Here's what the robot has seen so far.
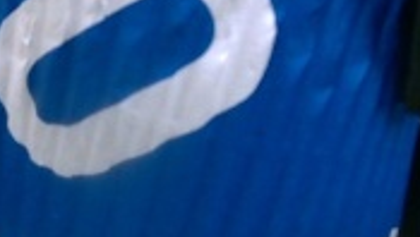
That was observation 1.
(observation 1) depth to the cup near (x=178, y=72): 5.6 centimetres
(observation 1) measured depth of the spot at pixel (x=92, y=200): 6.3 centimetres
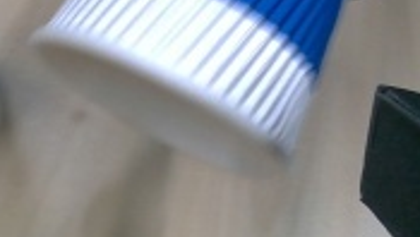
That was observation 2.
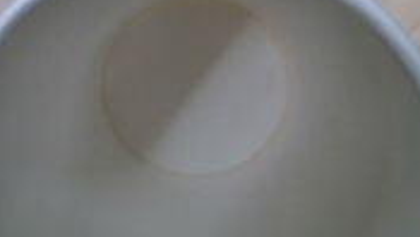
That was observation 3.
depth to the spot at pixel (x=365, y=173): 8.8 centimetres
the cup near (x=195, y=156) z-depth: 12.8 centimetres
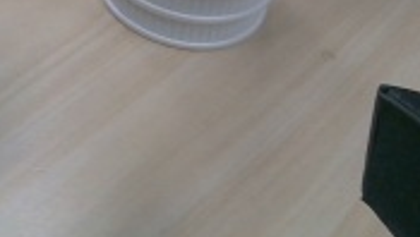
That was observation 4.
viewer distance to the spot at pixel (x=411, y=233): 8.8 centimetres
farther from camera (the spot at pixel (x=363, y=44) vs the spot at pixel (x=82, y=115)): The spot at pixel (x=363, y=44)
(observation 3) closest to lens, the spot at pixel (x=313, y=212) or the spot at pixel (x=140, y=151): The spot at pixel (x=313, y=212)
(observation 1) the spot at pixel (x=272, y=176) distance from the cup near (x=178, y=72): 1.6 centimetres
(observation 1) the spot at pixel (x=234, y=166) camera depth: 6.0 centimetres
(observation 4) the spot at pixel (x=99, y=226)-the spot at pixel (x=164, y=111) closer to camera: The spot at pixel (x=99, y=226)
